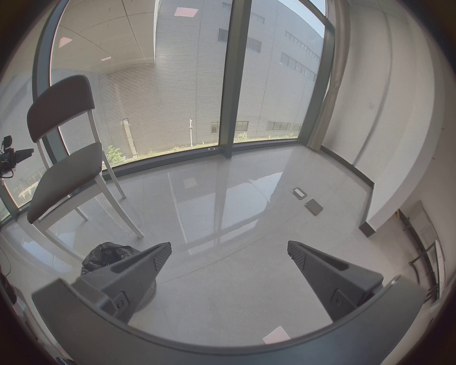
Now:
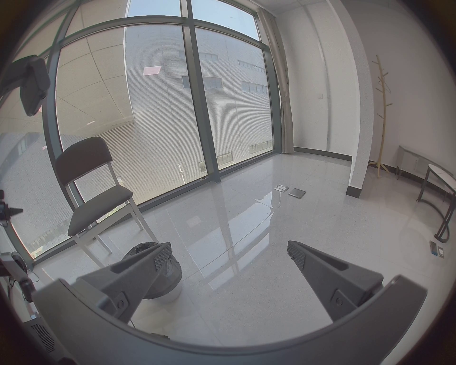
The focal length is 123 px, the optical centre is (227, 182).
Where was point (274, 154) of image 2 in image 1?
[297, 144]
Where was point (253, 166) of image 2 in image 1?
[272, 150]
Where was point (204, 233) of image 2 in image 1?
[195, 227]
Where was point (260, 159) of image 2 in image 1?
[282, 144]
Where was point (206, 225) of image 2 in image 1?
[200, 216]
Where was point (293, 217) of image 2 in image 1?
[303, 239]
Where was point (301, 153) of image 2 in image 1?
[326, 155]
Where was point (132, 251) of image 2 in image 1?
[97, 249]
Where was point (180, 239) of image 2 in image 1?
[165, 226]
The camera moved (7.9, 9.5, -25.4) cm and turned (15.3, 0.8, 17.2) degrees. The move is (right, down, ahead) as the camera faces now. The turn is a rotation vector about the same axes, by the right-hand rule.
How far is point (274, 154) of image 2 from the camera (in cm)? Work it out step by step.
In image 1: (297, 144)
Lens distortion: too large to triangulate
Depth by eye ≈ 224.3 cm
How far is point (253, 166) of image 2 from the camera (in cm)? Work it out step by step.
In image 1: (272, 150)
Lens distortion: small
Corrected for the turn = (272, 150) rotated by (-15.3, -0.8, -17.2) degrees = (262, 172)
Shift in x = 262 − 253 = 9 px, too small to triangulate
Depth by eye ≈ 180.8 cm
